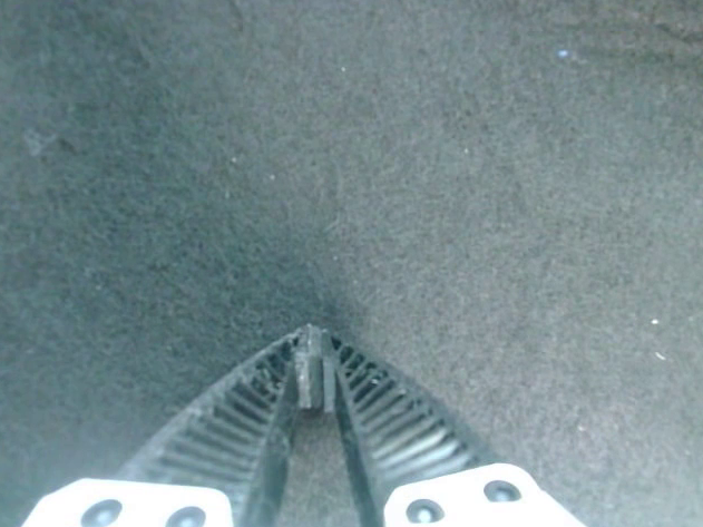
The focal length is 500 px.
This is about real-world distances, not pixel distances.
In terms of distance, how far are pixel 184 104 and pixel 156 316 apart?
61 mm

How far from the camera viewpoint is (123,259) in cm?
14.2

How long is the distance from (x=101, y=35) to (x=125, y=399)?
0.10 m

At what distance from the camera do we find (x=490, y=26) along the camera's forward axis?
0.14 meters

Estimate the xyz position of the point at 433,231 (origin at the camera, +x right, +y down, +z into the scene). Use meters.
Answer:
(0.024, -0.009, 0.144)

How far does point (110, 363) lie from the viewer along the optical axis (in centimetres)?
14.1

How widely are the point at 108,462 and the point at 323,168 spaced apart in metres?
0.10

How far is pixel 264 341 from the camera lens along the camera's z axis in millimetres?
143

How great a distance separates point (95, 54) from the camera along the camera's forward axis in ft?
0.46

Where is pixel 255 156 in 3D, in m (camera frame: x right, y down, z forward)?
(-0.027, -0.030, 0.143)

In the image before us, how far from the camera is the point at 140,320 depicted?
14.2 cm

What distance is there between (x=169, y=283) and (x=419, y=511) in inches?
3.76

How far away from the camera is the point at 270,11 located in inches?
5.46

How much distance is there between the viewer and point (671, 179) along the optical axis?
147mm

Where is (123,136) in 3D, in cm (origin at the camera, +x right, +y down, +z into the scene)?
(-6.4, -3.5, 14.3)

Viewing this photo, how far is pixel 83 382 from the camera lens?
0.459 ft

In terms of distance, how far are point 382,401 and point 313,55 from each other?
0.10 metres

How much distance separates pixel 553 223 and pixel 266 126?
88 mm
